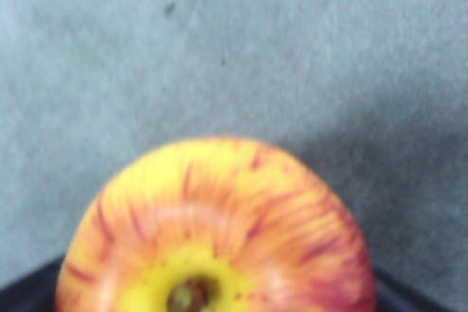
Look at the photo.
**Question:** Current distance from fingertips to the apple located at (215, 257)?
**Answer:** I estimate 2.3 in.

